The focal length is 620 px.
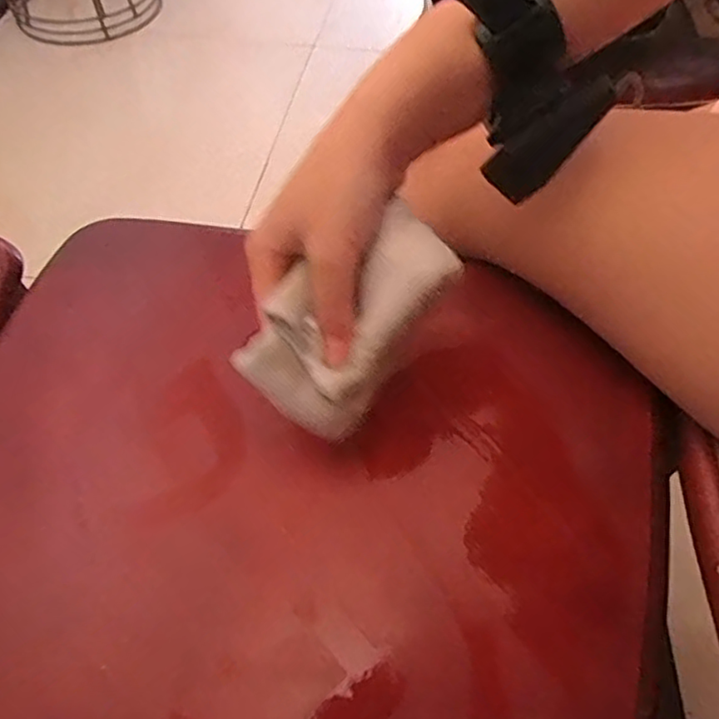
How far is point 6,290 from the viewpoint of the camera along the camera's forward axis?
44.8 cm

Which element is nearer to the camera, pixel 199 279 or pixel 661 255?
pixel 661 255

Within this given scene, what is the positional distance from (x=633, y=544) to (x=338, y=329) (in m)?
0.19

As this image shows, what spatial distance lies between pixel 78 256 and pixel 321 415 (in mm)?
262

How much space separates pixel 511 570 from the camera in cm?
33.3

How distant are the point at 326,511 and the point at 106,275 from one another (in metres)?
0.24

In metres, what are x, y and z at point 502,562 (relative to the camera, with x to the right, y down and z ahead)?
(0.078, 0.111, 0.336)

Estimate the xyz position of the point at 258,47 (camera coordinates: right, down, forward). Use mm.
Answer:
(-268, -825, 1628)

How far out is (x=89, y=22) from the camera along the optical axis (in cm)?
143.1

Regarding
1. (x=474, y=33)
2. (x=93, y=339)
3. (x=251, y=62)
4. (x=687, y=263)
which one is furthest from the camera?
(x=251, y=62)

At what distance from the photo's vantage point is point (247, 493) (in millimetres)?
350

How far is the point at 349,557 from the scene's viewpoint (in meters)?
0.35

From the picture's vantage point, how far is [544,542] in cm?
33.7

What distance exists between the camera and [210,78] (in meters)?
1.57

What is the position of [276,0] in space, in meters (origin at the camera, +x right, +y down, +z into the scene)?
(-0.228, -0.990, 1.697)

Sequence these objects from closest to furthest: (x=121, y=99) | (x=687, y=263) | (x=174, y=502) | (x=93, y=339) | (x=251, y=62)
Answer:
(x=687, y=263) → (x=174, y=502) → (x=93, y=339) → (x=121, y=99) → (x=251, y=62)

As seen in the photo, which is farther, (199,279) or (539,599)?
(199,279)

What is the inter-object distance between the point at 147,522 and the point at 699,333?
0.31 meters

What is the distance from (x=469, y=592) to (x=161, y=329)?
10.20 inches

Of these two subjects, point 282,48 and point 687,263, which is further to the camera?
point 282,48

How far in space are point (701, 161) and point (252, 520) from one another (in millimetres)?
308

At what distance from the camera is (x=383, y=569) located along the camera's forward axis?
343 millimetres

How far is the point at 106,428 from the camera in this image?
0.37 meters
